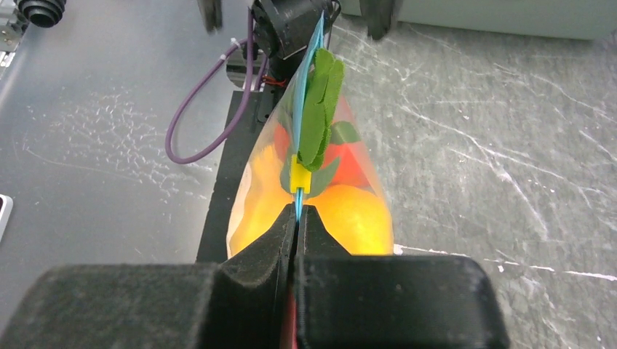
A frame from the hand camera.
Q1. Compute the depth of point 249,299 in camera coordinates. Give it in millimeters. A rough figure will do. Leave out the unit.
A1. 46

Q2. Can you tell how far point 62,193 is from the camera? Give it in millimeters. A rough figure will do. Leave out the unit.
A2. 430

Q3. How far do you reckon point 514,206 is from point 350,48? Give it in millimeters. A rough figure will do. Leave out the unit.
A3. 323

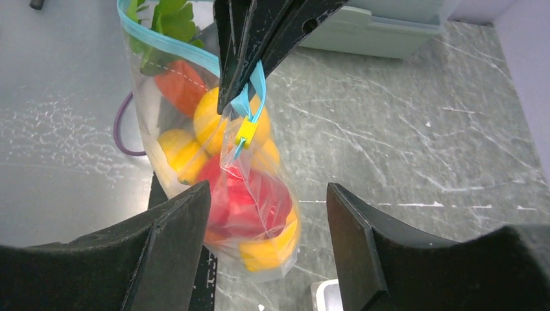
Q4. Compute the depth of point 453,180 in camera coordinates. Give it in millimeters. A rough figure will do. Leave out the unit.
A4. 579

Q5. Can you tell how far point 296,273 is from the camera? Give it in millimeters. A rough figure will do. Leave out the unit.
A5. 466

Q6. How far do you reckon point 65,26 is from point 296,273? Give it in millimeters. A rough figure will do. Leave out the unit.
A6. 643

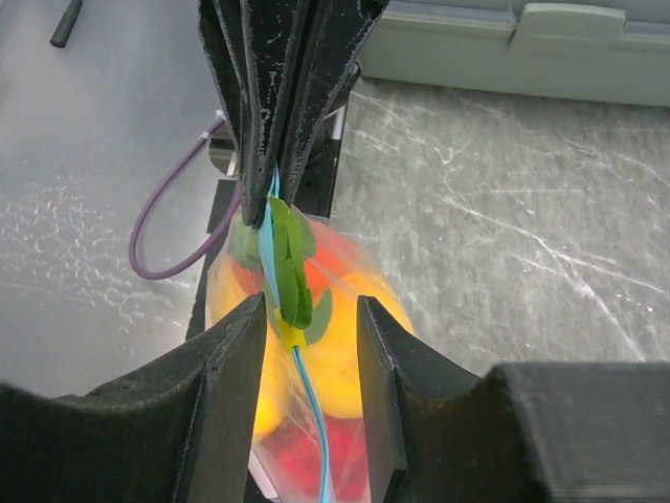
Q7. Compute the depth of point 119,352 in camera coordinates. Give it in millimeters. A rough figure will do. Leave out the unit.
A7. 434

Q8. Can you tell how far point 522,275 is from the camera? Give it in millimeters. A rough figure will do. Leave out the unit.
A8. 456

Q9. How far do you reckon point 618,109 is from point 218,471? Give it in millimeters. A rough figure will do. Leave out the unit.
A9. 602

